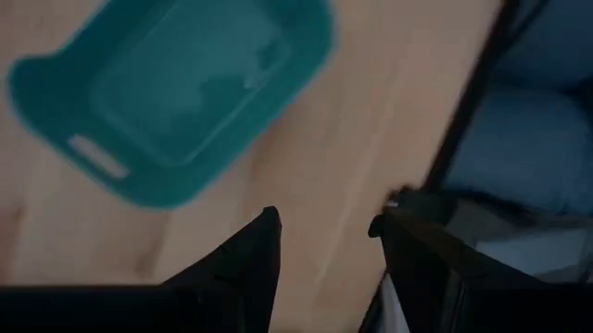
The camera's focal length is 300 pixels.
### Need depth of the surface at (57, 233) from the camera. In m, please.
0.211

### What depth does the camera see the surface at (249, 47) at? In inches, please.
8.1

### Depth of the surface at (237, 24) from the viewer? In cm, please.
20.1

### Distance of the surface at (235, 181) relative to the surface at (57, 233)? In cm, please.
13.0

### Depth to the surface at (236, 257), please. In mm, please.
69

